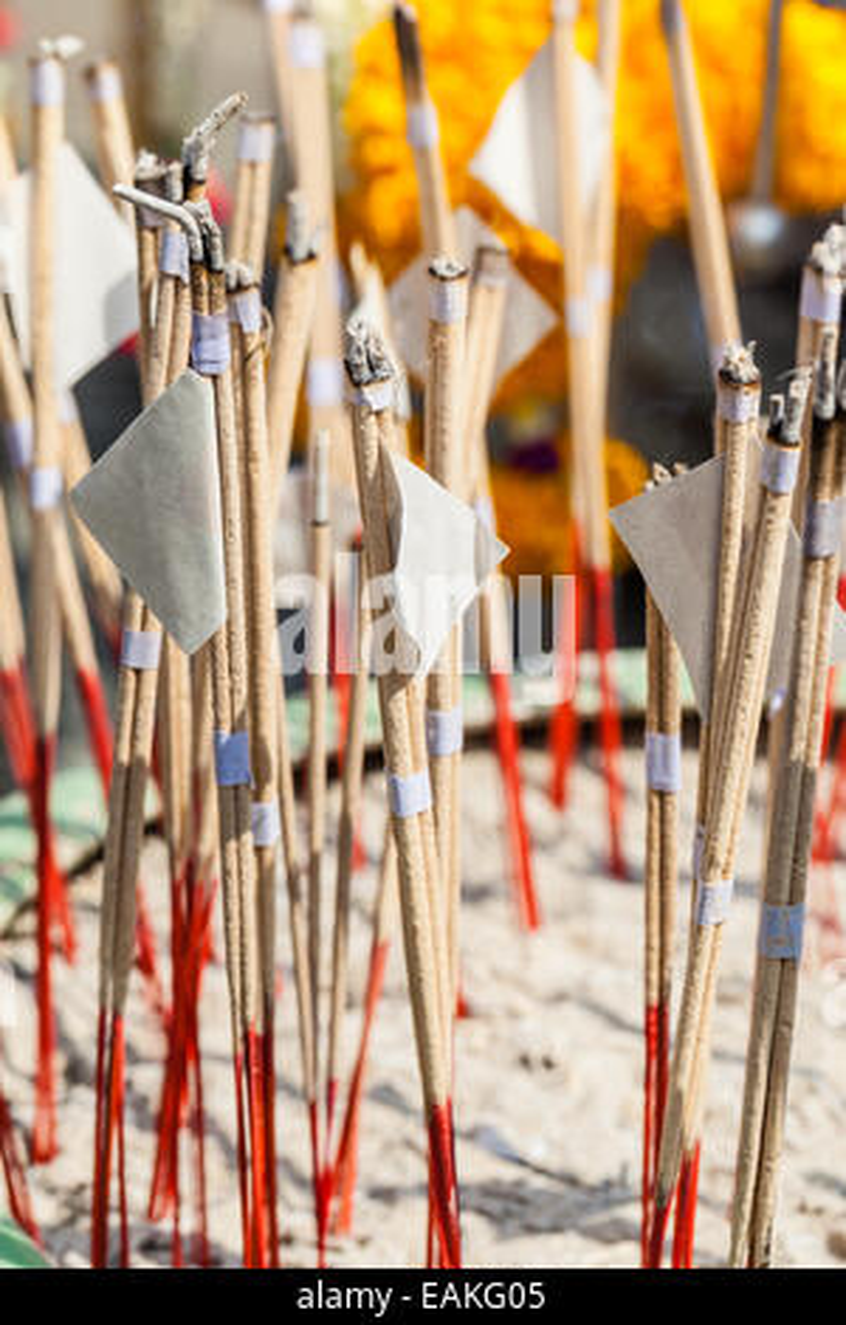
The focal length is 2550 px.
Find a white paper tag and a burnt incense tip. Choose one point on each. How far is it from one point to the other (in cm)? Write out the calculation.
White paper tag: at (164, 511), depth ≈ 47.0 cm
Burnt incense tip: at (210, 136), depth ≈ 46.6 cm
Difference across the image ≈ 6.9 cm
Depth difference = 47.0 - 46.6 = 0.4 cm
Total distance = √(difference across the image² + depth difference²) = √(6.9² + 0.4²) = 6.9 cm
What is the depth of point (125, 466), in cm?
46.8
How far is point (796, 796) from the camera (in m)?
0.480
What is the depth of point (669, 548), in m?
0.473
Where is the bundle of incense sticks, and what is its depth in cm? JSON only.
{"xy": [723, 751], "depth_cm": 47.1}
